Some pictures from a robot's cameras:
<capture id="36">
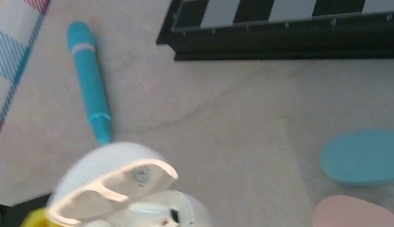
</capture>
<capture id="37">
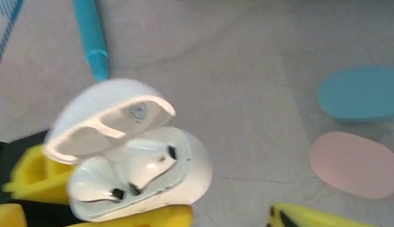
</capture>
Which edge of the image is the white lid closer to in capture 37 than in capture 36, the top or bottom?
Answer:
top
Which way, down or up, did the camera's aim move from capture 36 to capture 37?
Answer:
down
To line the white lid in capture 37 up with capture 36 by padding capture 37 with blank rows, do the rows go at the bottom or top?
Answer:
top
